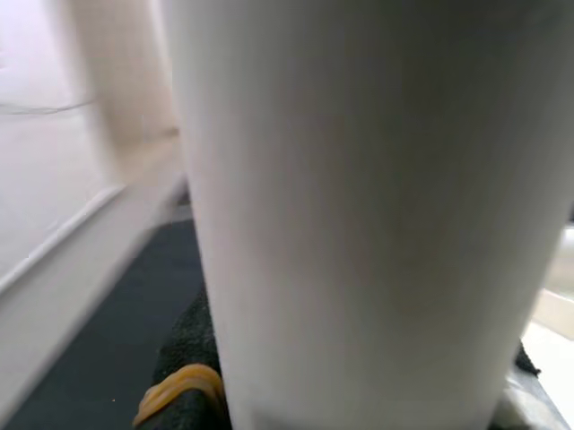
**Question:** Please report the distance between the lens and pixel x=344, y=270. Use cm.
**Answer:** Depth: 4.7 cm.

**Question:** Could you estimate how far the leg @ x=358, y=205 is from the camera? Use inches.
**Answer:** Roughly 1.7 in from the viewpoint.

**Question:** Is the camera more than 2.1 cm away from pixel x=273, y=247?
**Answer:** Yes.

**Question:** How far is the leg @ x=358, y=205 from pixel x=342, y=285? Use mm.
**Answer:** approx 12 mm

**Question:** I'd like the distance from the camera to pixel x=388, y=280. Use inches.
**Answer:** Around 1.8 in.

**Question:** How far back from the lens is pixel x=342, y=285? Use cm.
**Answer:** Pixel x=342, y=285 sits about 4.8 cm away.

